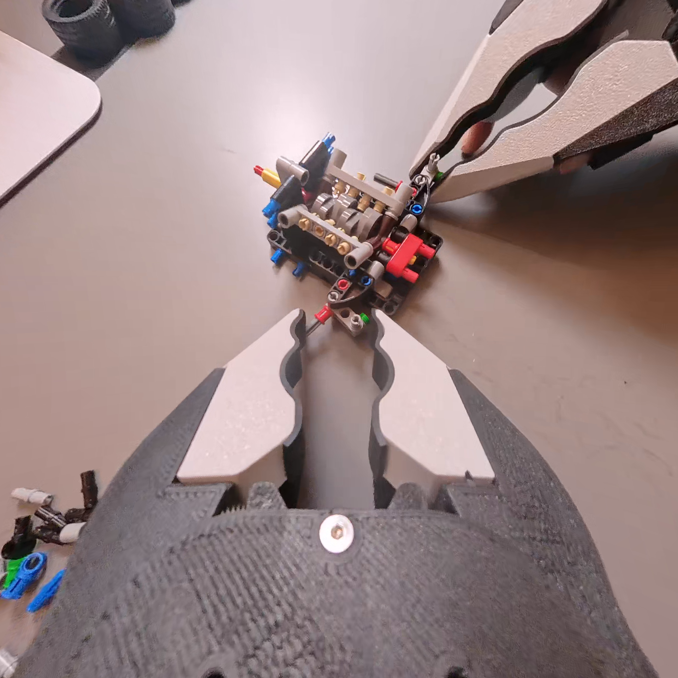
is the grey table located at 183,256 closer than 90 mm to the camera No
Let me know the depth of the build located at 352,235. (in mm) 145 mm
How far away from the viewer does the short grey link located at 348,319 sit (mm)? 146 mm
is the point at 283,434 more distant from the lens than the point at 573,198 No
Tell me the distance from the camera to the point at 259,297. (in mm) 166 mm
Which of the point at 149,250 or the point at 339,212 is the shorter distance from the camera? The point at 339,212
